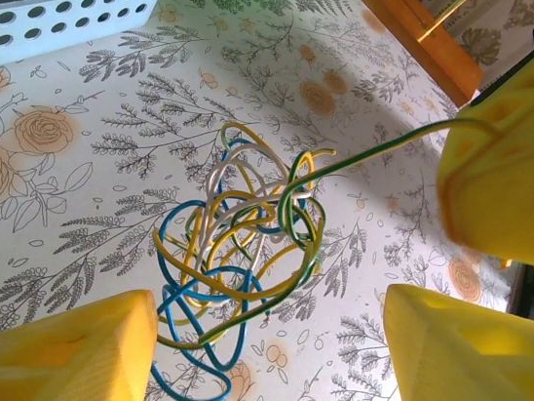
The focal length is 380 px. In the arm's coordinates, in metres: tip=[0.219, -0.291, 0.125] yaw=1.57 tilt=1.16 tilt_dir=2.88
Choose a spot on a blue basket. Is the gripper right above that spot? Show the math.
Blue basket: at (37, 11)
Where the gripper would land: (147, 368)
Offset right in the picture: about -0.094 m
Offset up in the picture: about 0.144 m
Picture right, in the arm's axes = (cos(yaw), sin(yaw)) = (cos(1.57), sin(1.57)) = (0.001, 1.000)
Picture up, in the arm's axes = (-sin(yaw), cos(yaw)) = (-1.000, 0.001)
Move = offset right * picture right + offset up * picture up = -0.094 * (0.001, 1.000) + 0.144 * (-1.000, 0.001) = (-0.144, -0.094) m
Goal = tip + move = (0.219, -0.291) + (-0.144, -0.094) = (0.075, -0.385) m
Distance to move = sqrt((-0.144)^2 + (-0.094)^2) = 0.172 m
Lined up (within 0.02 m)? 0.172 >= 0.02, so no
